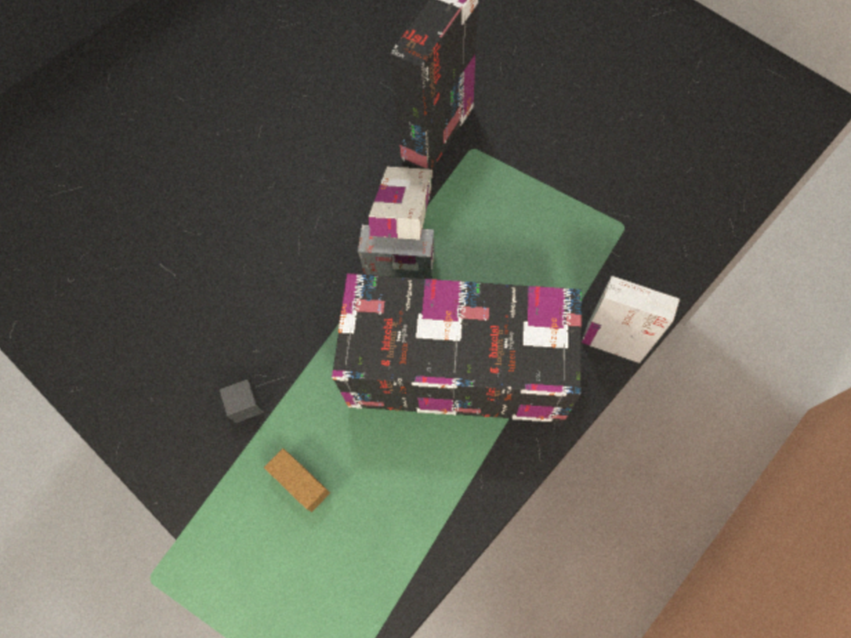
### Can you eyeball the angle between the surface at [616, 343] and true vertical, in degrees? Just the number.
0

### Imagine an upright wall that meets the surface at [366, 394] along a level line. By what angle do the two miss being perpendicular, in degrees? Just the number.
90

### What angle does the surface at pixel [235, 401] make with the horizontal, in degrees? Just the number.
0

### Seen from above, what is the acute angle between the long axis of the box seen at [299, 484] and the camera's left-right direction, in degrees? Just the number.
43

